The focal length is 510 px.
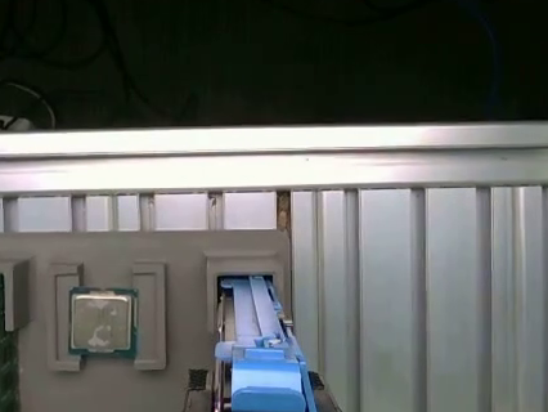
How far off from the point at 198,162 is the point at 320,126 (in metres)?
0.075

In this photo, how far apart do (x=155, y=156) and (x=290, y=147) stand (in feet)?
0.260

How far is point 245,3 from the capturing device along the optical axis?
3.623 ft

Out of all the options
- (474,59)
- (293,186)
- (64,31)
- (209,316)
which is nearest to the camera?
(209,316)

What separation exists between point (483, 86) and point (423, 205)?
975 millimetres

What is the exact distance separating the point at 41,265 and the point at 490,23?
116.7cm

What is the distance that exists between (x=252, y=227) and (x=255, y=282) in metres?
0.069

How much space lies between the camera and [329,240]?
30.5 cm

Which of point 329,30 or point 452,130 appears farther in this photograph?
point 329,30

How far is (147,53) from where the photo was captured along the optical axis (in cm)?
109.0

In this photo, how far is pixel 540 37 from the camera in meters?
1.179

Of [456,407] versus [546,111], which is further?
[546,111]

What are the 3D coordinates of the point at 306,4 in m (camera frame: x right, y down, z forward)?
(0.072, -0.444, 1.118)

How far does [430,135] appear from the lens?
30.7 cm

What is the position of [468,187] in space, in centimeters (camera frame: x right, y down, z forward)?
(11.6, -1.1, 31.3)

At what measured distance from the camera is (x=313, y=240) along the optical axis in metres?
0.304

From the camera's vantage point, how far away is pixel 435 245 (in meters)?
0.312

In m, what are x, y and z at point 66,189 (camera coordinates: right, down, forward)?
(-0.121, -0.009, 0.287)

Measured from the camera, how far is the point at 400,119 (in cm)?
115.3

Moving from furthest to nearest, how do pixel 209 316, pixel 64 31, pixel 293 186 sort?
pixel 64 31, pixel 293 186, pixel 209 316

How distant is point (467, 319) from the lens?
1.037 ft

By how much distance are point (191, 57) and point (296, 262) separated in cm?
89.4
